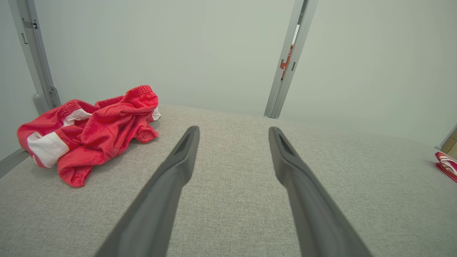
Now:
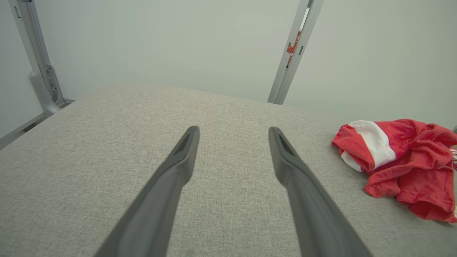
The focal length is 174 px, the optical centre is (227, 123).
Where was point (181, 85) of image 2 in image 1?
[180, 102]
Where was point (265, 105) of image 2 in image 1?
[261, 120]
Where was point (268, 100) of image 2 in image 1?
[264, 116]
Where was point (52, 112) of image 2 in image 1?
hidden
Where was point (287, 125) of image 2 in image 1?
hidden
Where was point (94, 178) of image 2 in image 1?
[99, 196]
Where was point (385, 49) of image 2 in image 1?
[373, 62]
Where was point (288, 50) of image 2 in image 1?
[281, 66]
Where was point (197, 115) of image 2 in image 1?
hidden
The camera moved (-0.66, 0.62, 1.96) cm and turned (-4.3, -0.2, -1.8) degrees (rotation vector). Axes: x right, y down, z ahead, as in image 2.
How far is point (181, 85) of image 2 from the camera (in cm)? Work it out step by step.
Same point in image 1: (180, 102)
Lens distortion: small
Corrected for the turn = (180, 102) rotated by (4.3, 0.2, 1.8) degrees = (181, 87)
Shift in y = 87 - 85 = 2 px, too small to triangulate
Estimated depth ≈ 76.4 cm
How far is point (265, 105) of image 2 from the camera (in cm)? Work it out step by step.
Same point in image 1: (261, 120)
Lens distortion: small
Corrected for the turn = (261, 120) rotated by (4.3, 0.2, 1.8) degrees = (262, 108)
Shift in x = 262 - 265 = -3 px, too small to triangulate
Estimated depth ≈ 45.6 cm
